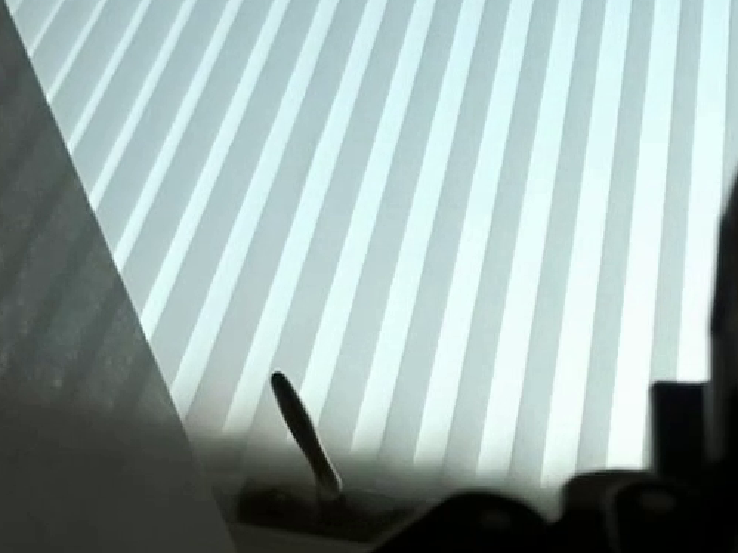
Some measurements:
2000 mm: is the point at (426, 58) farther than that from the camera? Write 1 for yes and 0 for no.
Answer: 0
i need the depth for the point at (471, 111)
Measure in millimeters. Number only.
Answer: 1062
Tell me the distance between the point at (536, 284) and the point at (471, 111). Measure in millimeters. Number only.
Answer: 215
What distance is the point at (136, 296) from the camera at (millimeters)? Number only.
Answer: 940
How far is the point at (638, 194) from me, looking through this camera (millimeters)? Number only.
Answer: 986
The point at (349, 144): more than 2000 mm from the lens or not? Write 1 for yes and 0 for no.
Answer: 0
